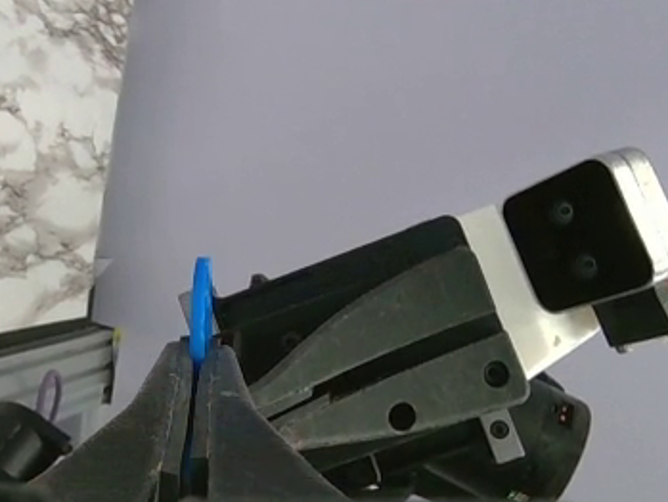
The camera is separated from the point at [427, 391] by 8.5 inches.
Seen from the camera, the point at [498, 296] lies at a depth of 9.7 inches.
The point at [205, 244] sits 31.9 inches from the camera.
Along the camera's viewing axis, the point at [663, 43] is 26.6 inches out.
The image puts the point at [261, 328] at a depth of 9.2 inches.
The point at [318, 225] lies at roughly 30.4 inches from the camera.
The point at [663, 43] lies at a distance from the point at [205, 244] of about 18.4 inches.
